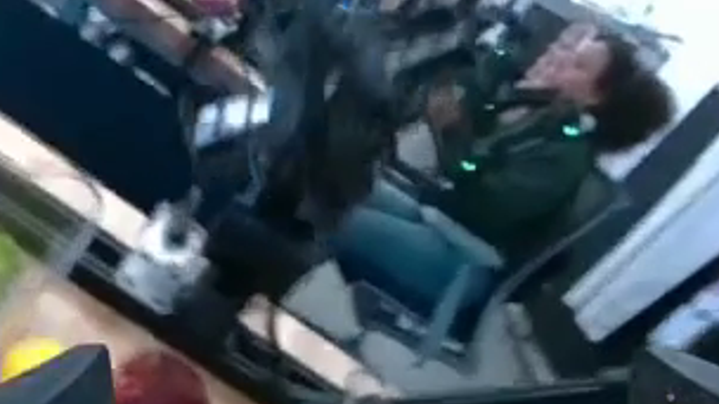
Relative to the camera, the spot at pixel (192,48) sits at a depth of 64 inches.
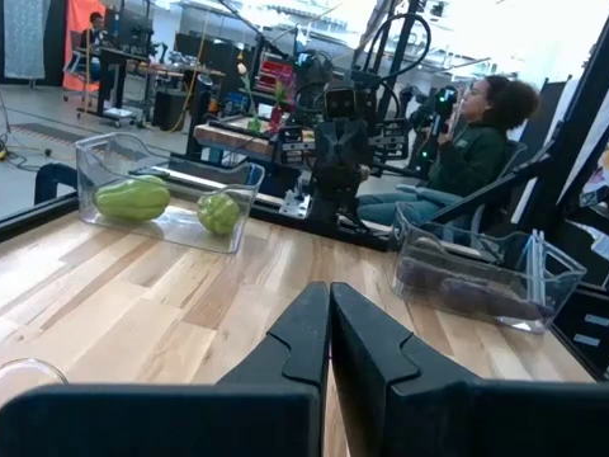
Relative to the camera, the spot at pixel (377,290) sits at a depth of 24 inches.
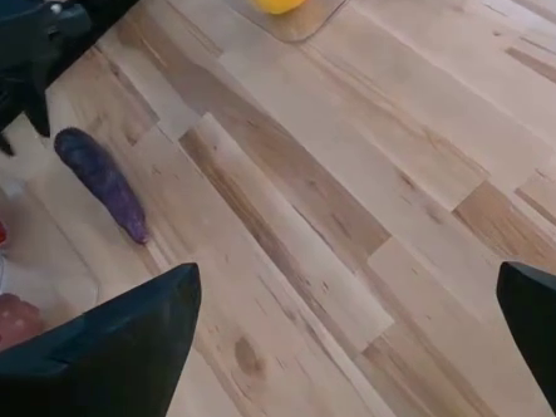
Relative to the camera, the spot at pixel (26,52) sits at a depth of 12 inches.
